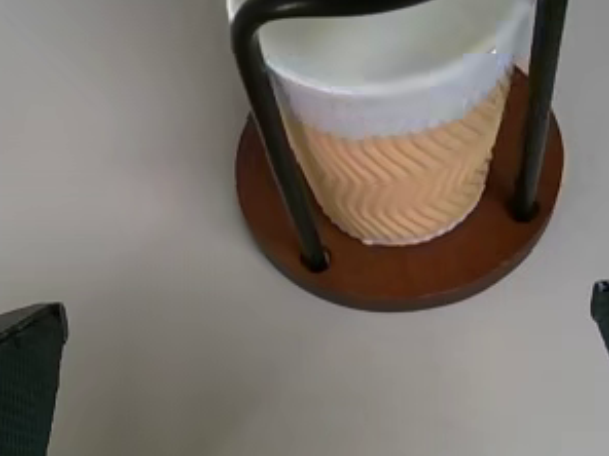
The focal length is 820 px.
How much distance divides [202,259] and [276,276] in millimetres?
24

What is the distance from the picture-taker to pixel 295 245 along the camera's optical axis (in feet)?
0.808

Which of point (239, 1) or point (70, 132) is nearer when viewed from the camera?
point (239, 1)

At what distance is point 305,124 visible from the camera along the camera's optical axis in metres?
0.193

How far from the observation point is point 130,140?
276 millimetres

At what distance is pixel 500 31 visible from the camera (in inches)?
6.79

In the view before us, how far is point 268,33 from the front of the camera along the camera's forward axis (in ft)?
0.587

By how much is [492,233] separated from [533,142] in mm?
36

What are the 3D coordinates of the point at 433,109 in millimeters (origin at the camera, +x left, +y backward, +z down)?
(-28, -180, -26)

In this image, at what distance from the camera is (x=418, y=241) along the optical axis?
0.241 m

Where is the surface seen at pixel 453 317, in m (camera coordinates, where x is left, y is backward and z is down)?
(-0.043, -0.241, 0.026)

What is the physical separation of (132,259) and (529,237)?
0.397ft

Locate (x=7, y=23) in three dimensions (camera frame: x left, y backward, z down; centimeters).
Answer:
(11.6, -30.8, -8.0)

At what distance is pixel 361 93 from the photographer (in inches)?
6.76

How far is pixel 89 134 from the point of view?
280 millimetres

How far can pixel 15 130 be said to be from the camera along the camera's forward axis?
285 mm

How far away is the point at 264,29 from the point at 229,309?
0.098 metres

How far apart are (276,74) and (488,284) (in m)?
0.099

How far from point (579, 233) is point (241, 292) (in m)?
0.102
